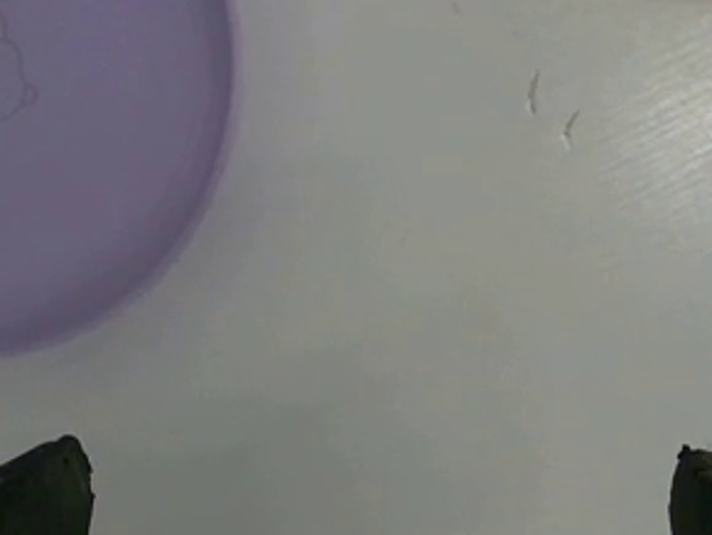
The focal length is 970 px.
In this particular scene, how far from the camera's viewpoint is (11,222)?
352mm

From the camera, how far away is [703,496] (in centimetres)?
12.7

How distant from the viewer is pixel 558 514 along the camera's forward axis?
33.8cm

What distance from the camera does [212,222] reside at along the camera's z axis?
1.142 ft

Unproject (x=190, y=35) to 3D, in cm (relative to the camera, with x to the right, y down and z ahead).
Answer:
(-5.5, -7.7, 33.7)

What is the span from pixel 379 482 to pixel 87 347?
0.118m

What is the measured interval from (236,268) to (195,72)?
68 millimetres

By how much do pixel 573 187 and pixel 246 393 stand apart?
13.7 cm

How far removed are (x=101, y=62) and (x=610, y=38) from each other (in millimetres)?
172

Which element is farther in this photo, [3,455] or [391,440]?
[3,455]

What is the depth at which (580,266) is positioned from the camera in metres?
0.330

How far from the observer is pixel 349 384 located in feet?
1.133

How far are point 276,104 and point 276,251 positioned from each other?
5.1 centimetres

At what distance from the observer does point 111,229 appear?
347 millimetres

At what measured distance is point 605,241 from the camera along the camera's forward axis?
32.8cm

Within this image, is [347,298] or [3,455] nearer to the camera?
[347,298]

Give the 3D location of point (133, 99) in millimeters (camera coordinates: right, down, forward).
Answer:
(-75, -57, 342)

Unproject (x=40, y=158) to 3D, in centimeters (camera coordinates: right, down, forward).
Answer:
(-10.9, -3.7, 34.9)

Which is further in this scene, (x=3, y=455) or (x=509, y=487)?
(x=3, y=455)

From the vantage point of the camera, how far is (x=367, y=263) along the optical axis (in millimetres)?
341

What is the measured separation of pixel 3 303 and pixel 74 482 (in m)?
0.230
